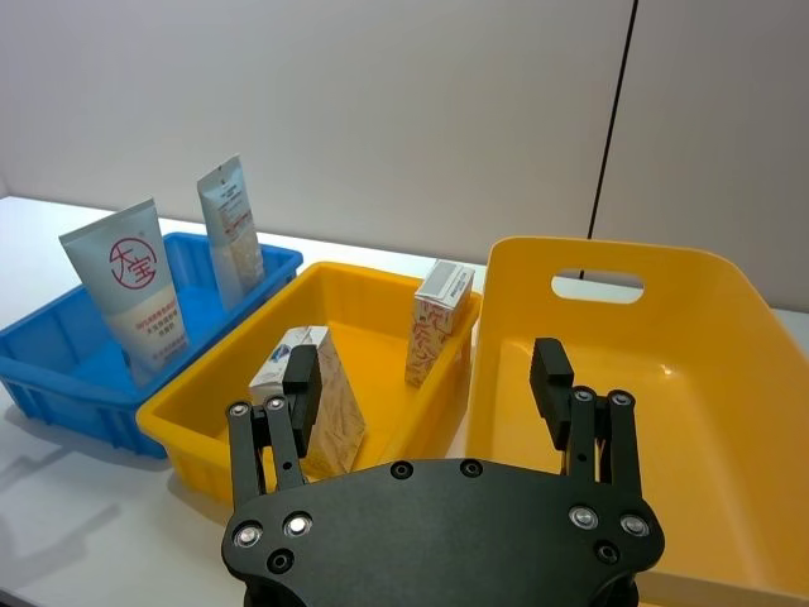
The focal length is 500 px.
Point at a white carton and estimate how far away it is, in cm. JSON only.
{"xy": [443, 296], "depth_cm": 38.8}
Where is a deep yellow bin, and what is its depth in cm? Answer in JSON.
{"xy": [714, 372], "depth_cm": 40.8}
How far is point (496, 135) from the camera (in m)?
0.564
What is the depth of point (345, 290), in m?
0.504
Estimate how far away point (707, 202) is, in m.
0.533
